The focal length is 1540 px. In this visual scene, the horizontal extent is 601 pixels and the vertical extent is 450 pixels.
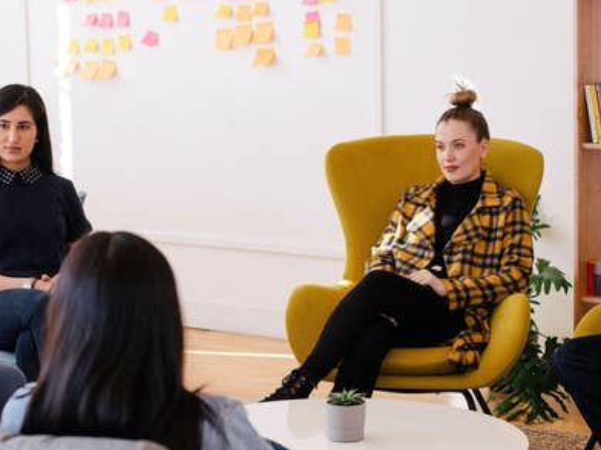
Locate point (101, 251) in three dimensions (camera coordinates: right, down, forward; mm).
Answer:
(-270, 37, 2096)

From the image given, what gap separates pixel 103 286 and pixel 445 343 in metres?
2.55

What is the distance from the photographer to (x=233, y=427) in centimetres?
219

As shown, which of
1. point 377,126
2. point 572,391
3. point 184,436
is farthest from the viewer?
point 377,126

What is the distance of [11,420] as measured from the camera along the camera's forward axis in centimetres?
230

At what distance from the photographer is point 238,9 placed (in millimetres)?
6591

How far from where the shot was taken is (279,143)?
259 inches

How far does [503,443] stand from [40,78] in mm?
4394

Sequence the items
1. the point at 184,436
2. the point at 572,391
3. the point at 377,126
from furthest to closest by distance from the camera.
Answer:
the point at 377,126 → the point at 572,391 → the point at 184,436

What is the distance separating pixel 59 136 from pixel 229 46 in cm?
116

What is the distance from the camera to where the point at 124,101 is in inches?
277

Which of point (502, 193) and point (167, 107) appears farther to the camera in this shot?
point (167, 107)

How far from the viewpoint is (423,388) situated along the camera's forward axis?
4.38 meters

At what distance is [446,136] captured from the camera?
4.64 meters

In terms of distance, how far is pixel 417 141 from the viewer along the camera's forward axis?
4.96 meters

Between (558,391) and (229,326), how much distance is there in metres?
1.92

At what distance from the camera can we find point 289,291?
6.63 metres

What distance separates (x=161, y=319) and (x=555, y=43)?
392 centimetres

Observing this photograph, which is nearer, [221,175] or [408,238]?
[408,238]

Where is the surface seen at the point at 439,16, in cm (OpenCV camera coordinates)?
(54, -82, 605)

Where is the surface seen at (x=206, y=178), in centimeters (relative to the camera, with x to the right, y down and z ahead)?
(-42, -21, 685)

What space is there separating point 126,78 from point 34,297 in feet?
8.98

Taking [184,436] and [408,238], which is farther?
[408,238]
